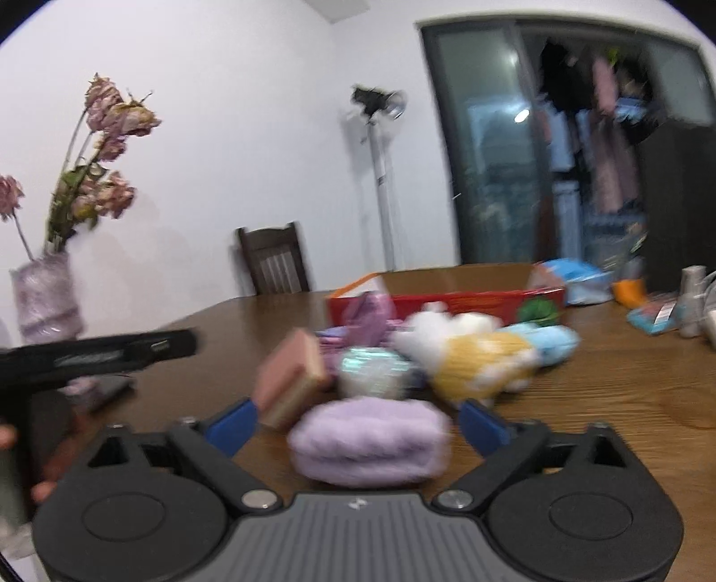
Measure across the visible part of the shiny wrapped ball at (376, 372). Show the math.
True size ≈ 6.9 cm
Edges: (337, 371), (414, 374)
Size in pixels = √((414 − 337)² + (374 − 371)²) = 77 px
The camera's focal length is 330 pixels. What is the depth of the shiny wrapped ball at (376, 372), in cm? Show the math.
Distance from the camera = focal length × true size ÷ size in pixels = 330 × 6.9 ÷ 77 = 29.6 cm
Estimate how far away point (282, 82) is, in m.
1.295
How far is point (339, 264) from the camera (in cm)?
188.0
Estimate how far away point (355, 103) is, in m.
1.699
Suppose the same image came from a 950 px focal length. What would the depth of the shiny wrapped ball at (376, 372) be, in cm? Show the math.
Distance from the camera = focal length × true size ÷ size in pixels = 950 × 6.9 ÷ 77 = 85.1 cm
